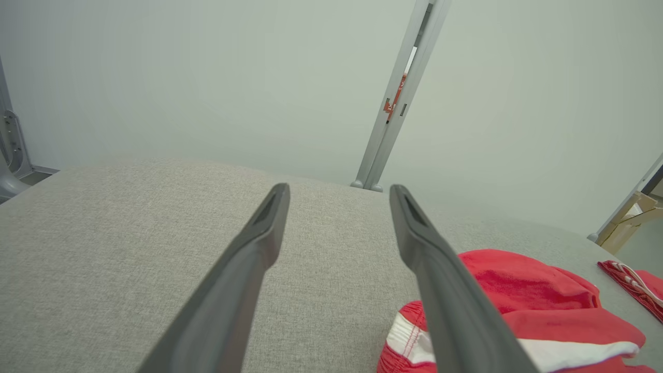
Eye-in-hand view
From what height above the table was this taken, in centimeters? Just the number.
21.2
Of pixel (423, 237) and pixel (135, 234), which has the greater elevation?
pixel (423, 237)
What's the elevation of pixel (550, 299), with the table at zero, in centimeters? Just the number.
4.0
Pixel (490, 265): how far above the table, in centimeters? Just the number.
4.2
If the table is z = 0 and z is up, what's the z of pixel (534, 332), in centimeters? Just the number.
4.0
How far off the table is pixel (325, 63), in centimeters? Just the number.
16.2
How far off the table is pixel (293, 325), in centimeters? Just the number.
0.0
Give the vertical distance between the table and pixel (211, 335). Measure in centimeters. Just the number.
15.1
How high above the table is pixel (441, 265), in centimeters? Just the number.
16.6
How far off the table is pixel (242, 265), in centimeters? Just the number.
15.4
